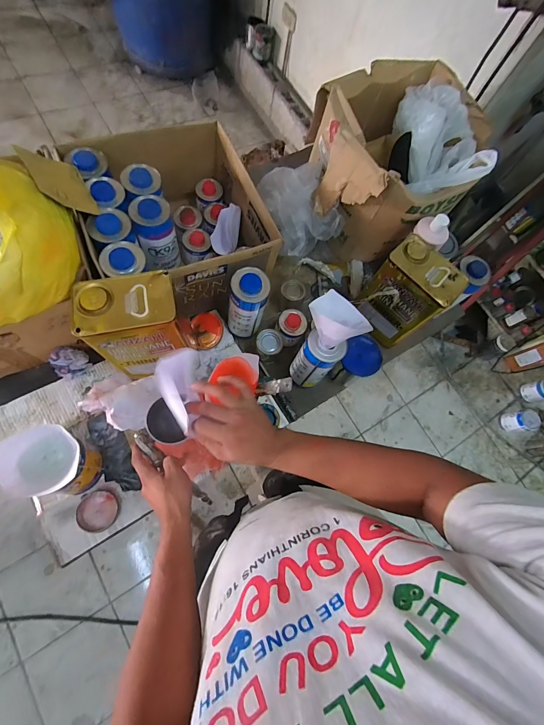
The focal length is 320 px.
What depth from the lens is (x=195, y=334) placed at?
0.789m

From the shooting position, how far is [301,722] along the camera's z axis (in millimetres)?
197

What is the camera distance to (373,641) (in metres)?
0.223

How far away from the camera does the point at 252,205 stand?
2.479ft

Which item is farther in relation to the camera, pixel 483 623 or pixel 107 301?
pixel 107 301

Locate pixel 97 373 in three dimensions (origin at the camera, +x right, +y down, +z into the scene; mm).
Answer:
(-402, 27, 732)

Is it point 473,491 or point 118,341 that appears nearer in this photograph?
point 473,491

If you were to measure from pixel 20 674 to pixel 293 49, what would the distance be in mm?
2977

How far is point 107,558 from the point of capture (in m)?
1.174

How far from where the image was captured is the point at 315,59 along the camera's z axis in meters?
1.690

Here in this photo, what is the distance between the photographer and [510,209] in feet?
4.201

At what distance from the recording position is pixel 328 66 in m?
1.638

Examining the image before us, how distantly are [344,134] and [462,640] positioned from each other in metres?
0.860

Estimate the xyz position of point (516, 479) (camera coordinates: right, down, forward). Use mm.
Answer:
(1245, 599, 1610)

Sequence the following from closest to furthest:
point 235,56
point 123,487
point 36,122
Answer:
1. point 123,487
2. point 36,122
3. point 235,56

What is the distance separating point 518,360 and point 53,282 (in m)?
2.155

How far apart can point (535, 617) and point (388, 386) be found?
151.2 centimetres

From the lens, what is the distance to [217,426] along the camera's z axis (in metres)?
0.414

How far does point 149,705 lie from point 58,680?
3.865 feet

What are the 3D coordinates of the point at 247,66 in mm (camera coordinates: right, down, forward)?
(-145, -1778, 1938)

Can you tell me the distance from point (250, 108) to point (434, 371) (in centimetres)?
205.3

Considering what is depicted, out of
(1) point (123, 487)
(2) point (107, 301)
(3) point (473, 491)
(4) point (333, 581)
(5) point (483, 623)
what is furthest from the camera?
(1) point (123, 487)

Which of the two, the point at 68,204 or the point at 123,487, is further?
the point at 123,487
